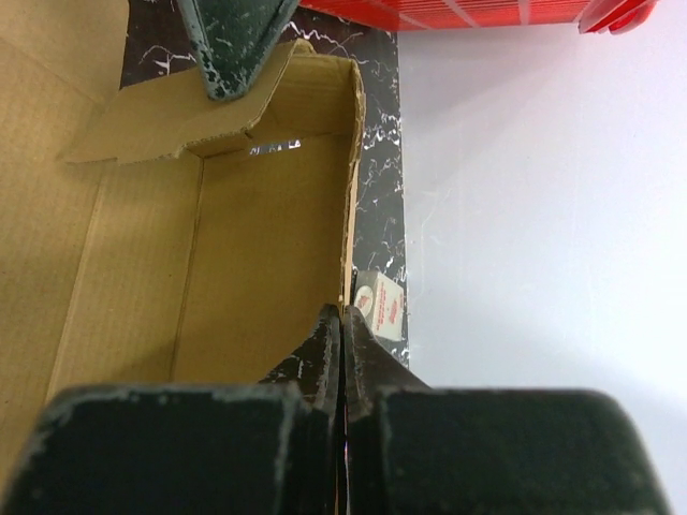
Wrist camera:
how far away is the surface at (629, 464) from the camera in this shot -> Around 3.1 cm.
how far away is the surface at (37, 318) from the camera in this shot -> Around 15.2 cm.
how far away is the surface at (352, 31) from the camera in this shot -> Around 43.0 cm.
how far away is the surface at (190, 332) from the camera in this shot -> Around 19.5 cm.
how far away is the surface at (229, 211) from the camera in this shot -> Around 20.0 cm.
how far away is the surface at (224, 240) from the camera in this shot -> Around 19.8 cm.
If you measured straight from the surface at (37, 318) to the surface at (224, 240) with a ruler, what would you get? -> About 7.8 cm.
